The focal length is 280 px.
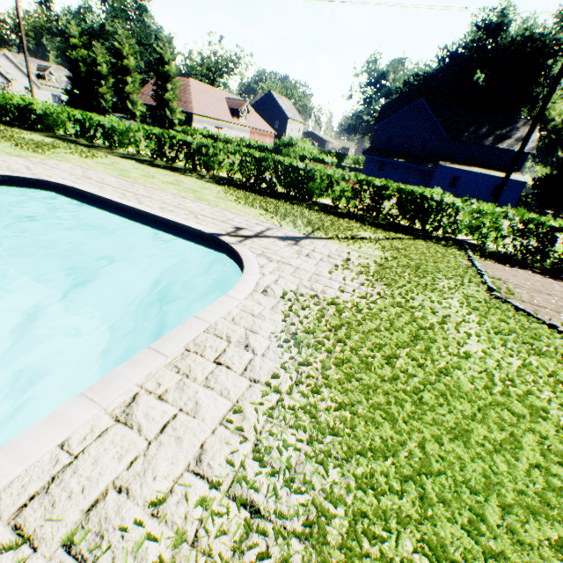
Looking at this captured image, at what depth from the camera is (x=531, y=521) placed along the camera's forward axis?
2.48 m

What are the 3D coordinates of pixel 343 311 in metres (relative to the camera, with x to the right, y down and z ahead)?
(1.12, 0.55, 5.11)

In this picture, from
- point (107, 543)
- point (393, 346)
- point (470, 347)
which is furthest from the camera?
point (470, 347)

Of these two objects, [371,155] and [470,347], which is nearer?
[470,347]

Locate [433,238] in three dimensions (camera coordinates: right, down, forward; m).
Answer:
(6.50, -1.83, 12.05)

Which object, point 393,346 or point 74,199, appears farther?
point 74,199

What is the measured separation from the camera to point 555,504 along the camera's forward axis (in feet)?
8.60

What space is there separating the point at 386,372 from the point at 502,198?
43125mm

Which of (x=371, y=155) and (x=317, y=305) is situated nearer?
(x=317, y=305)

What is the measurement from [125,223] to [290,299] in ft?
21.3

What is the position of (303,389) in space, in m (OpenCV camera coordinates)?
(0.27, 1.29, 3.36)

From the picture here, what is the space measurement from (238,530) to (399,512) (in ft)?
4.29

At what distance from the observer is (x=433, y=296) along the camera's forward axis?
21.7 ft

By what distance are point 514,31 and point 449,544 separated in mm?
69082

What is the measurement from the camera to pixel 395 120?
1633 inches

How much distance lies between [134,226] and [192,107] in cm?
3602

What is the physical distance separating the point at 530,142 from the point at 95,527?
53.5m

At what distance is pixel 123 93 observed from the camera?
117ft

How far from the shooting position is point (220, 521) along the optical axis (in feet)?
6.84

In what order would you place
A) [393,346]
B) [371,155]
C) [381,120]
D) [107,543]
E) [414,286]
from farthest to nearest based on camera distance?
[381,120] > [371,155] > [414,286] > [393,346] > [107,543]

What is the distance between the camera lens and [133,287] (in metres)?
9.60

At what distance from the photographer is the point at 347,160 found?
2633 inches

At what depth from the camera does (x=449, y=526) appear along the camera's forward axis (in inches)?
90.5
